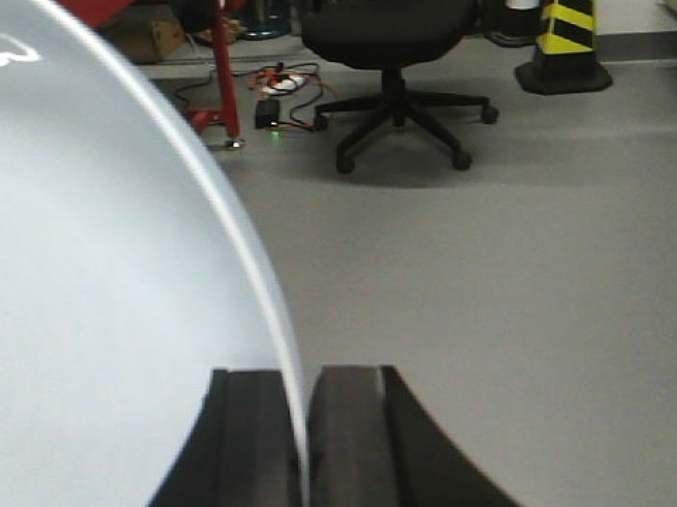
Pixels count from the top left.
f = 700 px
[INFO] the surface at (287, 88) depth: 277.6cm
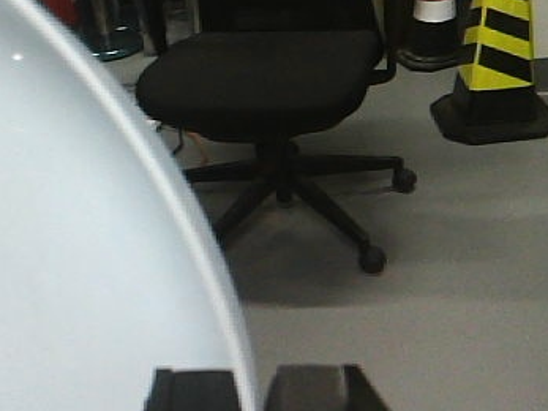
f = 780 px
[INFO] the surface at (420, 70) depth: 264.7cm
